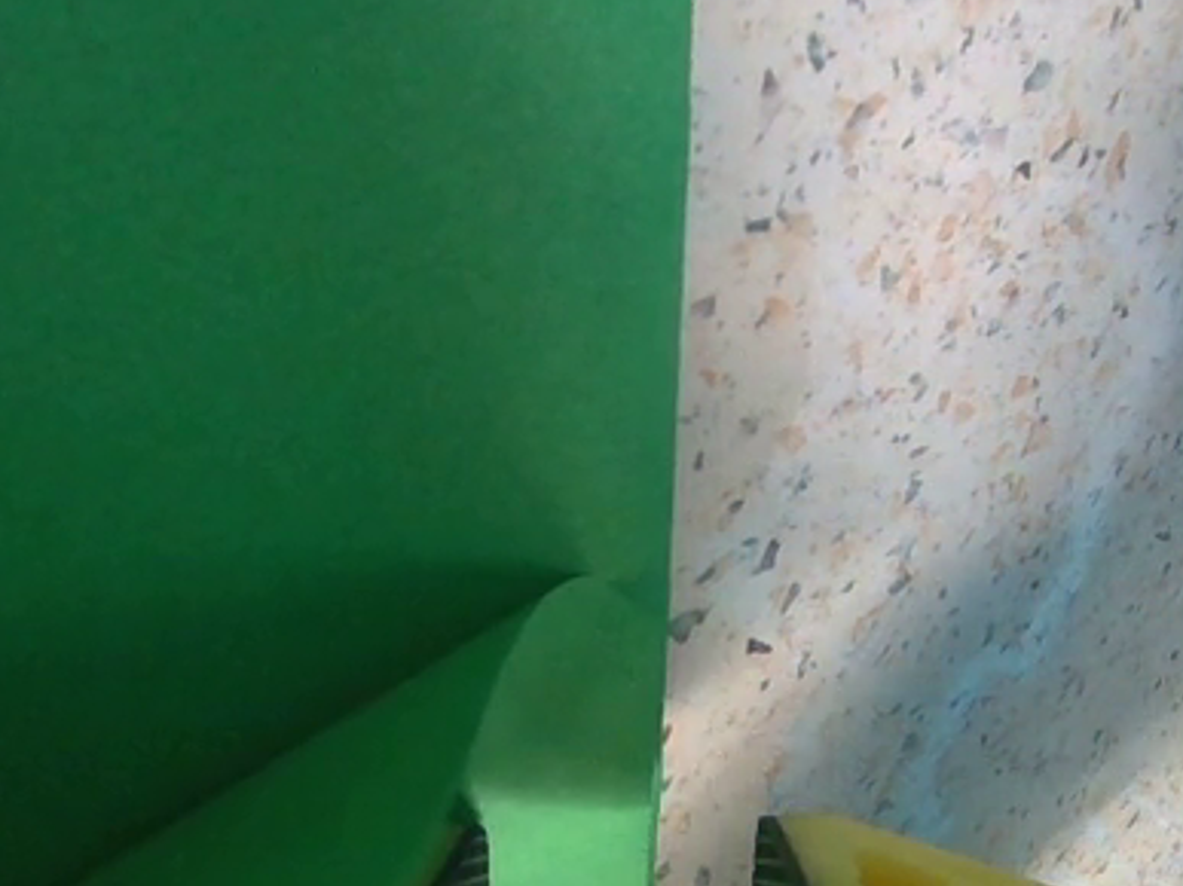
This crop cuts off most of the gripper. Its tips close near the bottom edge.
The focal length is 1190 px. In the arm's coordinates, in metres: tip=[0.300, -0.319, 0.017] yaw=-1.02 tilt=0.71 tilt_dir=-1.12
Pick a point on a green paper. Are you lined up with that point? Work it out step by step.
Green paper: pixel (154, 105)
Spot straight below the gripper: (583, 844)
Error right in the picture: about -0.022 m
Error up in the picture: about 0.063 m
Picture right, in the arm's axes = (cos(yaw), sin(yaw)) = (cos(-1.02), sin(-1.02)) = (0.523, -0.852)
Picture up, in the arm's axes = (-sin(yaw), cos(yaw)) = (0.852, 0.523)
Move = error right * picture right + error up * picture up = -0.022 * (0.523, -0.852) + 0.063 * (0.852, 0.523) = (0.042, 0.052) m
Target = tip + move = (0.300, -0.319) + (0.042, 0.052) = (0.342, -0.267) m
Distance to move = sqrt(0.042^2 + 0.052^2) = 0.067 m
Lined up (within 0.02 m)? 0.067 >= 0.02, so no
